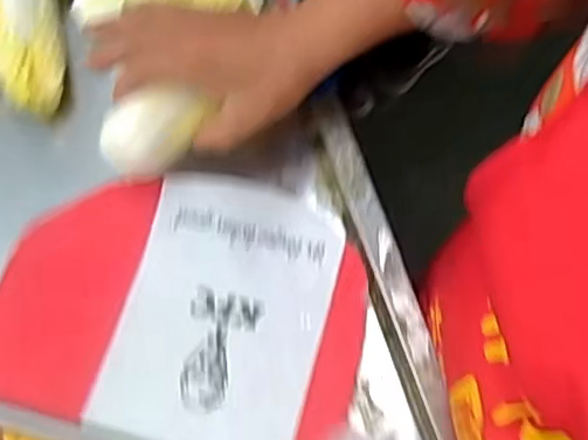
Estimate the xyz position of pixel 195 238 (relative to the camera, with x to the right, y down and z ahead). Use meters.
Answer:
(-0.067, 0.013, 0.487)

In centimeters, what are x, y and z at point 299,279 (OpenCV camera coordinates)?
(0.5, 4.1, 48.2)

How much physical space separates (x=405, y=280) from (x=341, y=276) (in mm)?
50

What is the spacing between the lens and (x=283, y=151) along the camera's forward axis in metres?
0.506

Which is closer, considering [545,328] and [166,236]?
[545,328]

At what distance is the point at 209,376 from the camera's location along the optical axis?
462 millimetres

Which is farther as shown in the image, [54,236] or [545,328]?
[54,236]

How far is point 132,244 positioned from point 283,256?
104 mm

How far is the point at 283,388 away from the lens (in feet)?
1.505

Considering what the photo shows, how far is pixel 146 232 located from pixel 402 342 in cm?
19.0

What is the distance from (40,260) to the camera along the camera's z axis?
1.615 ft

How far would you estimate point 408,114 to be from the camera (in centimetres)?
126.5

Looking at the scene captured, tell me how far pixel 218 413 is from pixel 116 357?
0.077 m

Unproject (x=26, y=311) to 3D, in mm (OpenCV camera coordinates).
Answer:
(-180, 62, 482)

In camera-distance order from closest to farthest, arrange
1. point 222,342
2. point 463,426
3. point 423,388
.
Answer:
point 463,426 < point 423,388 < point 222,342

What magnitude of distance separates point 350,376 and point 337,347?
22 millimetres

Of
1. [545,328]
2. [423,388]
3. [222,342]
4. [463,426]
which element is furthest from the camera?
[222,342]

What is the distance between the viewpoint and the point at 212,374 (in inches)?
18.19

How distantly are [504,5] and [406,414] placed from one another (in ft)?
0.852

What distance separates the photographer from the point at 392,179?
1326mm

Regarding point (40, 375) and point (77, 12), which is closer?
point (40, 375)

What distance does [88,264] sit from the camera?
48.6 centimetres

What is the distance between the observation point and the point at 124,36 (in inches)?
18.51
